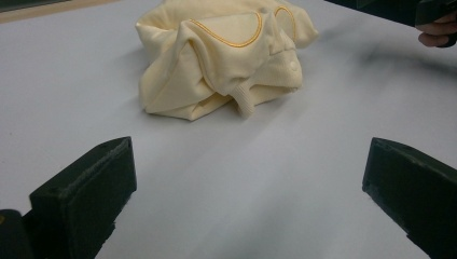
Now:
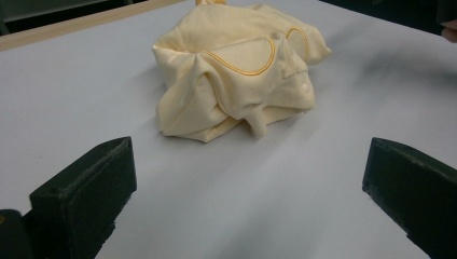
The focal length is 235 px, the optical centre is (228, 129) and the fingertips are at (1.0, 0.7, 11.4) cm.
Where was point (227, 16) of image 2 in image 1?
out of view
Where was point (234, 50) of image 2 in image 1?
[220, 20]
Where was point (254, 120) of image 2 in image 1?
[241, 96]
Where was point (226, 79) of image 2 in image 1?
[211, 49]
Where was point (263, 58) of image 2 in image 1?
[250, 31]
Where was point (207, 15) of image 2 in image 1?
out of view
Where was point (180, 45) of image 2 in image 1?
[165, 23]
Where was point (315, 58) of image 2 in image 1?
[302, 40]
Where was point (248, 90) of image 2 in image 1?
[234, 62]
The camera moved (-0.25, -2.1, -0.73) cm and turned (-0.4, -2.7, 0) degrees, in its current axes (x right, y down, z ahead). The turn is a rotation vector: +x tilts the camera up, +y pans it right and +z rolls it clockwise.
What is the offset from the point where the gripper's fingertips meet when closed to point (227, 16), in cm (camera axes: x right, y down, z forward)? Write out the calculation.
In image 1: out of view, so can't triangulate
Depth by eye ≈ 23.8 cm
Right of the camera = (x − centre x) × depth ÷ focal length = (227 − 228) × 23.8 ÷ 235 = -0.1 cm
Down from the camera = (y − centre y) × depth ÷ focal length = (16 − 129) × 23.8 ÷ 235 = -11.4 cm
From the fingertips = (right, down, depth) − fingertips = (-0.1, -11.4, 23.8) − (1.0, 0.7, 11.4) = (-1.1, -12.1, 12.4) cm
Between the fingers? no
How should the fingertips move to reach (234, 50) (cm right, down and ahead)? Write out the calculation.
In image 1: (220, 20)
Lens distortion: small
With the camera's turn undone = (220, 20) rotated by (0.4, 2.7, 0) degrees = (231, 18)
Disparity in y = 18 − 50 = -32 px
Pixels from centre = 18 − 129 = -111 px
Depth = (focal length × move down − pixels from centre × move ahead) ÷ disparity = (235 × (-2.1) − (-111) × (-0.73)) ÷ (-32) = (-493.5 − 81.03) ÷ (-32) = -574.53 ÷ (-32) = 18.0 cm
Right of the camera = (x − centre x) × depth ÷ focal length = (234 − 228) × 18.0 ÷ 235 = 0.5 cm
Down from the camera = (y − centre y) × depth ÷ focal length = (50 − 129) × 18.0 ÷ 235 = -6.1 cm
From the fingertips = (right, down, depth) − fingertips = (0.5, -6.1, 18.0) − (1.0, 0.7, 11.4) = (-0.5, -6.8, 6.6) cm
Between the fingers? no
